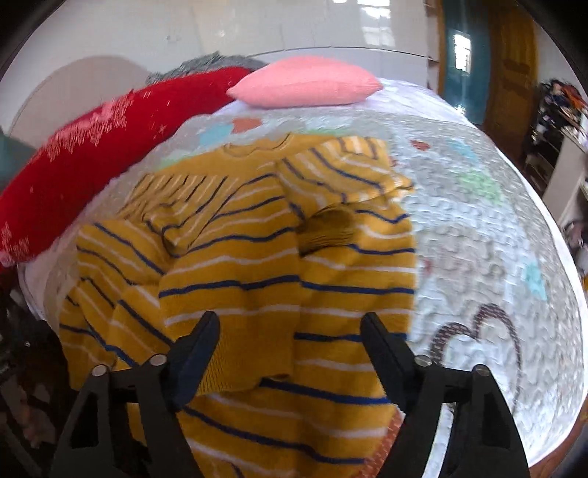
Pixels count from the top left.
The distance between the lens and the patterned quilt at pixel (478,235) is 183mm.
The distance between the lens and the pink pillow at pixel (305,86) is 458mm.
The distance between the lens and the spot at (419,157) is 299mm.
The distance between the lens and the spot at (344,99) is 464mm.
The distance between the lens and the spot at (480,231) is 186mm.
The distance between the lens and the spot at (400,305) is 152mm.
